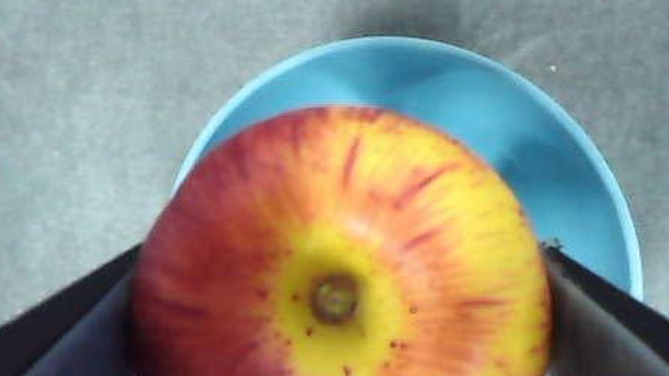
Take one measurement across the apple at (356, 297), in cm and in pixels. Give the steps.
True size ≈ 6.5 cm
Endpoints: (133, 297), (549, 297)
Size in the image = 549 - 133 = 416 px
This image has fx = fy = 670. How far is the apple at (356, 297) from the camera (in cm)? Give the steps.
Distance from the camera = focal length * true size / size in the image = 670 * 6.5 / 416 = 10.5 cm
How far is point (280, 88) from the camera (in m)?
0.182
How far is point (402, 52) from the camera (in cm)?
17.6
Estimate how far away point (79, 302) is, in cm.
10.0
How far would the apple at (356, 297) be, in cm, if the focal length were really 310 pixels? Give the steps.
Distance from the camera = focal length * true size / size in the image = 310 * 6.5 / 416 = 4.8 cm
